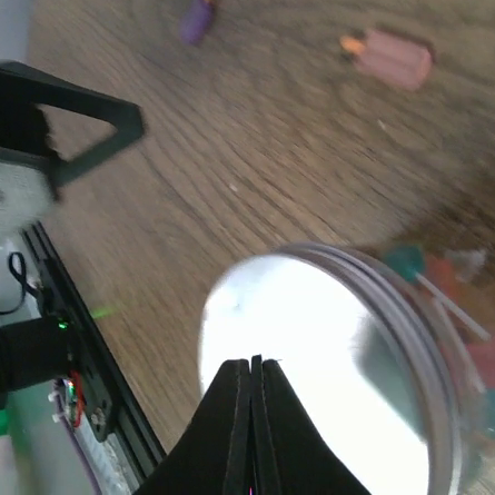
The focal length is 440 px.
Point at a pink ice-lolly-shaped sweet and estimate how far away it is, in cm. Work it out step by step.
Position in the image: (402, 61)
Opposite edges: (377, 76), (392, 35)
Size in the image = √((392 − 377)² + (76 − 35)²) = 44 px
Actual size ≈ 1.5 cm
Distance from the camera = focal length × actual size ÷ size in the image = 440 × 1.5 ÷ 44 = 15.0 cm
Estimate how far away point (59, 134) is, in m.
0.428
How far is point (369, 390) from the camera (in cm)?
9.5
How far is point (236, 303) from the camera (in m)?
0.130
